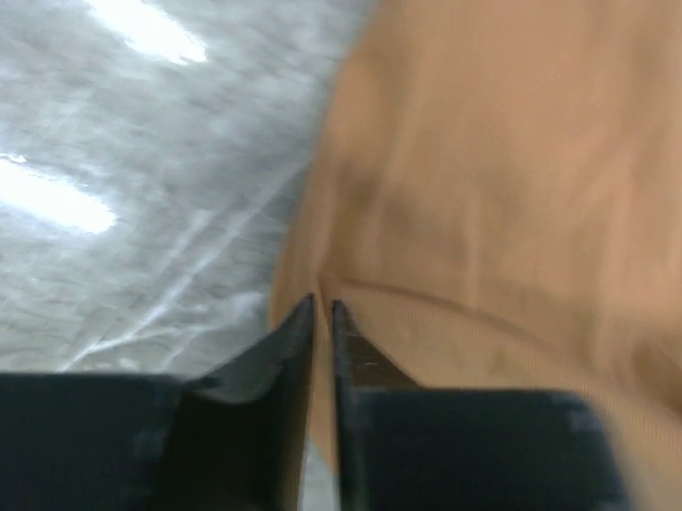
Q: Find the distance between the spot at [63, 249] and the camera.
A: The depth is 15.8 centimeters.
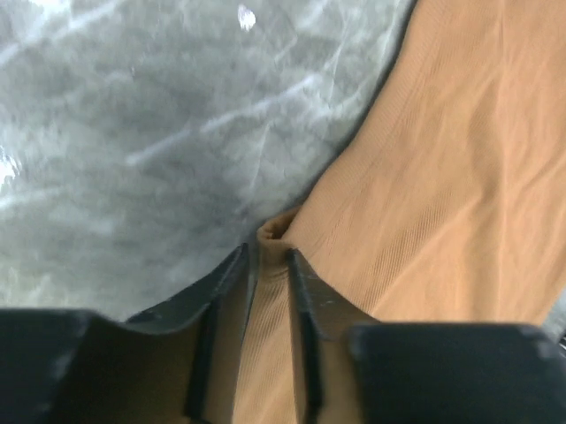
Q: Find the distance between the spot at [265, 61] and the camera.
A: The depth is 13.1 centimeters.
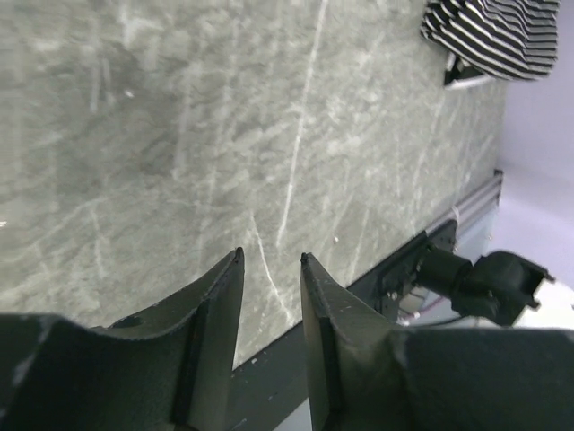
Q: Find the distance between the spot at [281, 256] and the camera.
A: The depth is 32.8 centimeters.
